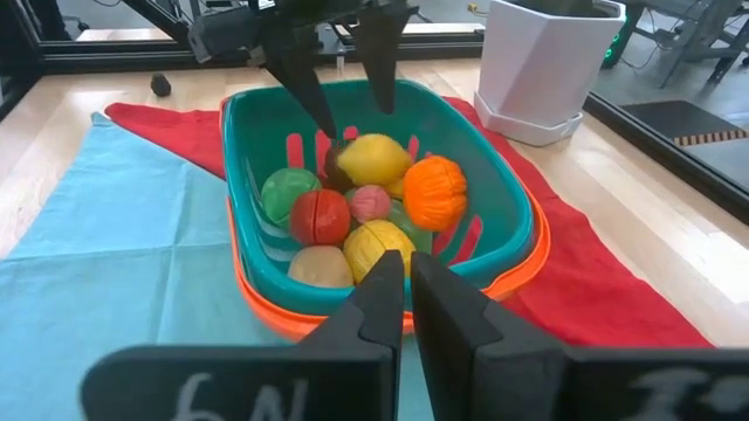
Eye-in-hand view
1. Tell me the width of the orange round toy fruit near x=435, y=202 in the real world. (Unit: cm)
4.2 cm.
2. farther from camera: the basket near x=274, y=139 or the orange round toy fruit near x=435, y=202?
The basket.
